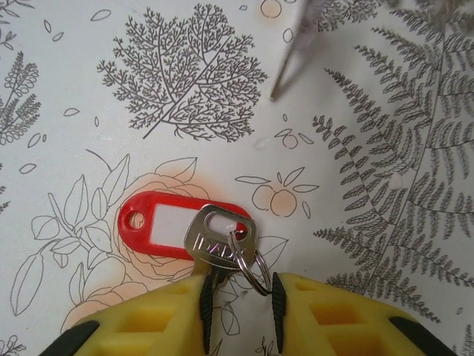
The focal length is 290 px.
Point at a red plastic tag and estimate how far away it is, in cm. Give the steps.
Location: (138, 233)
Edge pixels: (177, 257), (187, 196)
Apparent span = sqrt((187 - 177)**2 + (257 - 196)**2) = 62 px
True span ~ 2.2 cm
Depth = focal length * true span / apparent span = 290 * 2.2 / 62 = 10.3 cm
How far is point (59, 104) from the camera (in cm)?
10.5
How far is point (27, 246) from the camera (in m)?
0.098
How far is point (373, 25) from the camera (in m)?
0.126
